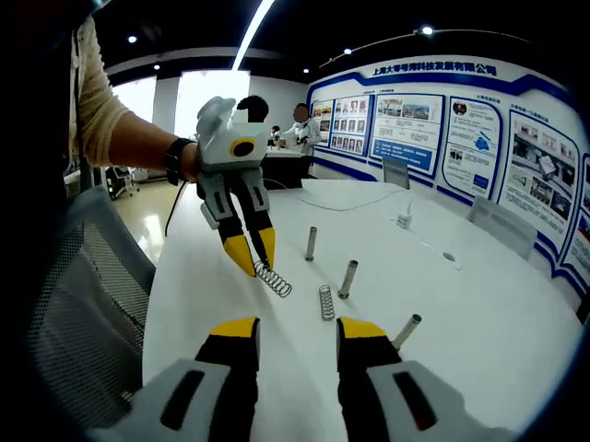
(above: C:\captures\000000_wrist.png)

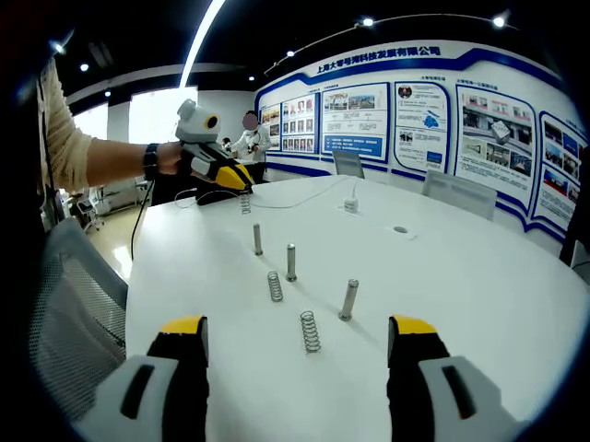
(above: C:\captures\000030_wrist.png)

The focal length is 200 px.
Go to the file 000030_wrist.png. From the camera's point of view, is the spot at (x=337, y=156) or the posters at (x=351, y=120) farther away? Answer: posters at (x=351, y=120)
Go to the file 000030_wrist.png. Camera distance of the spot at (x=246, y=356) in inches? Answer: 6.5
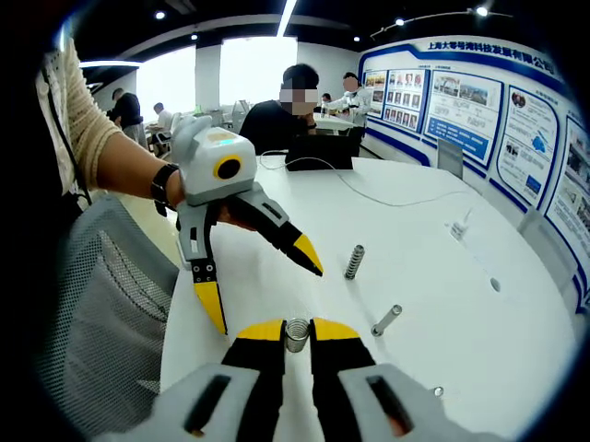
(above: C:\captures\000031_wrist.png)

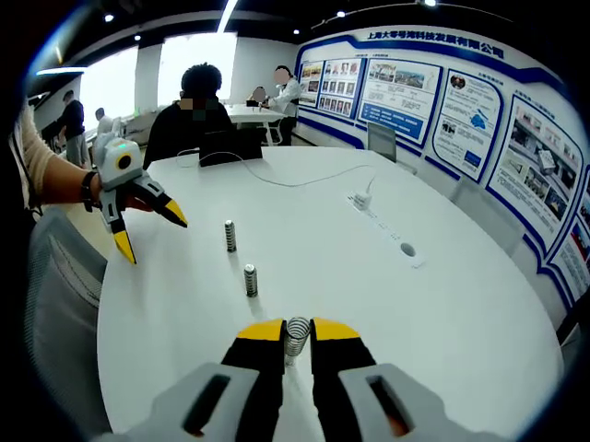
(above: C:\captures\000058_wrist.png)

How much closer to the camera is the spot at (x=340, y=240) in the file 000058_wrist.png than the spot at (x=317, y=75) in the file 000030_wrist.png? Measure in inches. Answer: 80.6
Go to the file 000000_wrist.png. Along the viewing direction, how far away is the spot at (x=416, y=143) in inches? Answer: 74.9
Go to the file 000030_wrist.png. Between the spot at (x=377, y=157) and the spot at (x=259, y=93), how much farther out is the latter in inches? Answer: 65.9
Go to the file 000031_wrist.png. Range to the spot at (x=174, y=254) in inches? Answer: 50.6
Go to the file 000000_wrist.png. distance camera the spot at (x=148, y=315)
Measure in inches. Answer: 6.7
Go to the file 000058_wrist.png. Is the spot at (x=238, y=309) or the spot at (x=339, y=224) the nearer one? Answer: spot at (x=238, y=309)
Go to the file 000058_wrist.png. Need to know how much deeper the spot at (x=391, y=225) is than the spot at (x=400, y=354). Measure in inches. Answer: 9.6
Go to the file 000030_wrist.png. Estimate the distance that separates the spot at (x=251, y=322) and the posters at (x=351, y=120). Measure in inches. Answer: 106.5
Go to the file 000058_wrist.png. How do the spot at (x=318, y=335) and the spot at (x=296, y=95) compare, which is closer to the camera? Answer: spot at (x=318, y=335)
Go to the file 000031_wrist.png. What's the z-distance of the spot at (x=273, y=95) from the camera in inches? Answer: 136.0
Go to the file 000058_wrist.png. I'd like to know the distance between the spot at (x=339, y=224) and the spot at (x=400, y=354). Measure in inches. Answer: 11.2
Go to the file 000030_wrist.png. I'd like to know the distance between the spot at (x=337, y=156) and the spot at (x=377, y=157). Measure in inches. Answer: 24.0
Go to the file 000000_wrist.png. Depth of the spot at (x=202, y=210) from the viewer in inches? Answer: 7.7
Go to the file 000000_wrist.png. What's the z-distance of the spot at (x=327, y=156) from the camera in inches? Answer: 146.6
